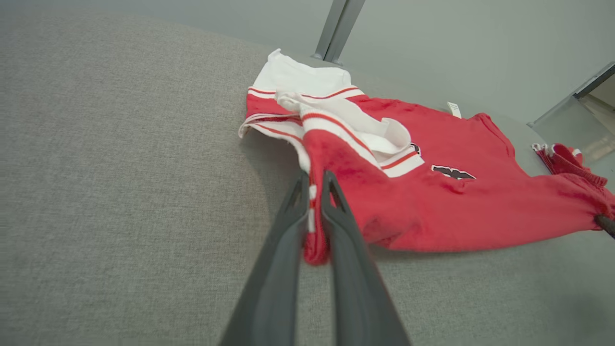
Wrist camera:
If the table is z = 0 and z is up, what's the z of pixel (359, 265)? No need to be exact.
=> 128mm
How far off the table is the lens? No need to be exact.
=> 186mm
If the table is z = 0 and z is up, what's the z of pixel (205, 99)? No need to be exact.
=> 0mm
